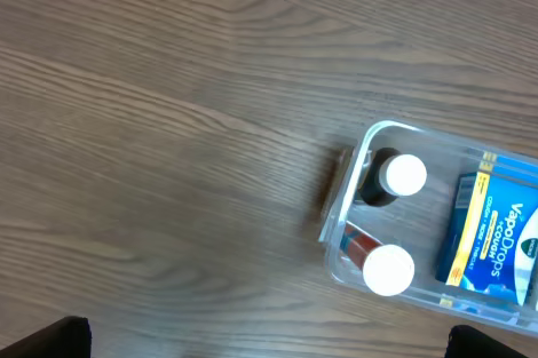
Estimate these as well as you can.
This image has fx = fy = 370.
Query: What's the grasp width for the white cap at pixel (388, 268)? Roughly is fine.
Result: Around 3 centimeters
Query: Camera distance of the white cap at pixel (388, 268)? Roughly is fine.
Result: Around 24 centimeters
